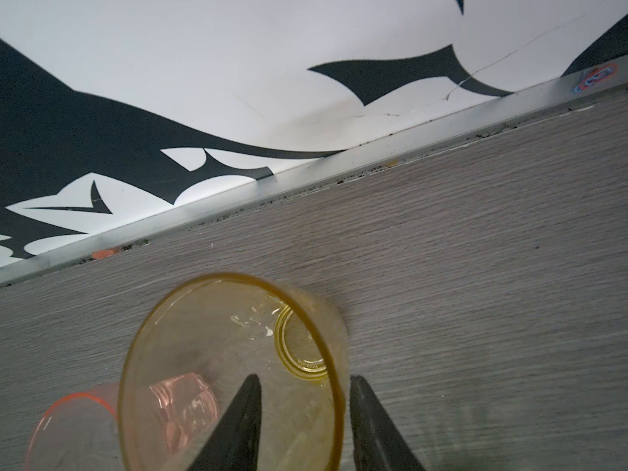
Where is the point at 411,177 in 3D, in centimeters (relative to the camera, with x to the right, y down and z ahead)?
(8.2, -4.6, 22.7)

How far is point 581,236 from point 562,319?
58 mm

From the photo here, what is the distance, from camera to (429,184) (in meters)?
0.223

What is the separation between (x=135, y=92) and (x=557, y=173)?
0.301 m

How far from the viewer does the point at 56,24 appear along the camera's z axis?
0.121 metres

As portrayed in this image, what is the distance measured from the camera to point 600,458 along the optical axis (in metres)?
0.169

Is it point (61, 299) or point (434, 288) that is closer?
point (434, 288)

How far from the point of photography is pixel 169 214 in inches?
11.39

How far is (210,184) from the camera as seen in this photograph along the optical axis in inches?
10.68

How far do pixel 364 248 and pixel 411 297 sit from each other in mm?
52

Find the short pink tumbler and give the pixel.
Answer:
(68,423)

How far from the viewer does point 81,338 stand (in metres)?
0.274

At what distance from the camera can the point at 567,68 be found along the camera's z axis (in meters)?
0.221

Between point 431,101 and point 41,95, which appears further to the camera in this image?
point 431,101

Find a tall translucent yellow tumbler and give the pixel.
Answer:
(190, 325)

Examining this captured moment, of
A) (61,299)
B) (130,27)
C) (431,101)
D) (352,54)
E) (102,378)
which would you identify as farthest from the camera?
(61,299)

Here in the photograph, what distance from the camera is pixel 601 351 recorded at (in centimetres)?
17.8

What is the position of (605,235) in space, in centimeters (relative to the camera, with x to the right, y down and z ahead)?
(20.4, 0.0, 19.0)

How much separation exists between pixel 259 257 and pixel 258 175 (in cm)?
8.3
